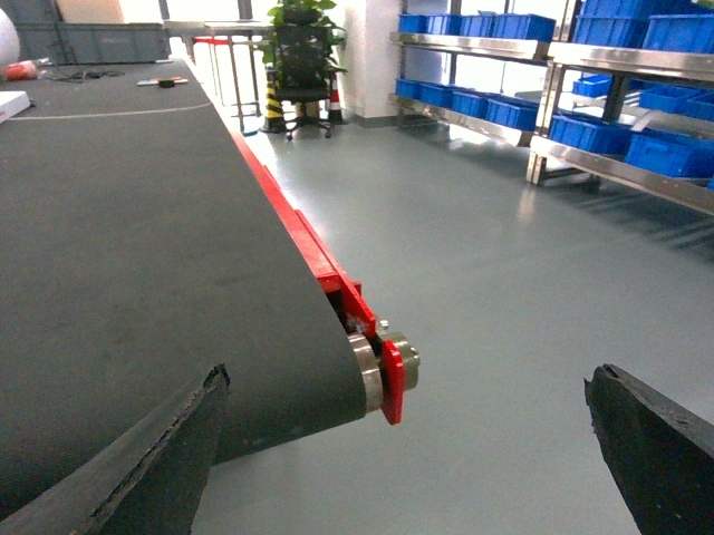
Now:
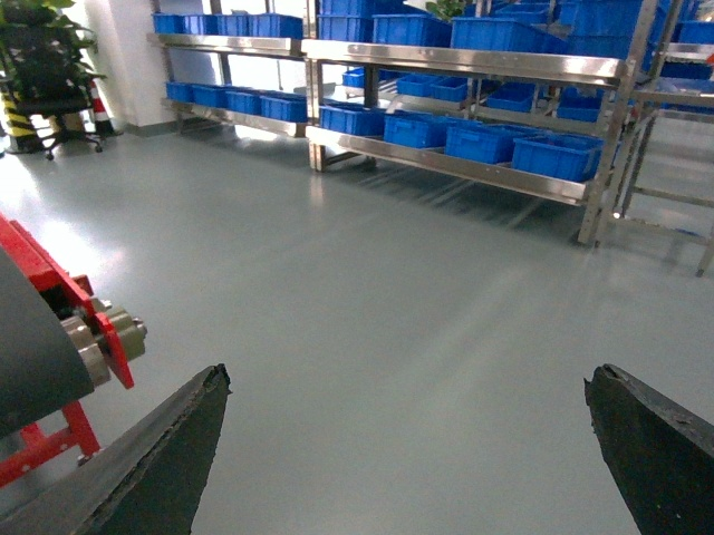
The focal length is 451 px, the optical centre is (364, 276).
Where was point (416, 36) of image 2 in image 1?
[707, 42]
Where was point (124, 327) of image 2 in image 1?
[404, 356]
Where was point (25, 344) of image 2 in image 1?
[317, 354]
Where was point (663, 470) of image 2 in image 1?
on the gripper
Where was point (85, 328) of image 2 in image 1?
[369, 348]
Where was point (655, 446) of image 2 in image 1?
on the gripper
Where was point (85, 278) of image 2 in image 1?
[359, 285]
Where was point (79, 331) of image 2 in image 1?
[364, 351]
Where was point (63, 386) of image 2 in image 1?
[342, 407]
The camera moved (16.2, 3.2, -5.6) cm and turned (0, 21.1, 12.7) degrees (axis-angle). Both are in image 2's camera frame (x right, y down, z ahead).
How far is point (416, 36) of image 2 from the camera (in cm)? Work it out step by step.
Match in image 1: (707, 42)
Lens distortion: small
Corrected for the turn = (707, 42) rotated by (0, -21.1, -12.7) degrees = (449, 36)
Parallax in x = 449 - 416 = 33 px
Pixels from centre = 449 - 364 = 85 px
Depth = (focal length * move right - pixels from centre * move ahead) / parallax = (451 * 16.2 - 85 * (-5.6)) / 33 = (7306.2 - (-476)) / 33 = 7782.2 / 33 = 235.8 cm
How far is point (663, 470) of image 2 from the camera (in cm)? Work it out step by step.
Match in image 1: it moves with the camera, so can't triangulate
Estimated depth: about 7.9 cm
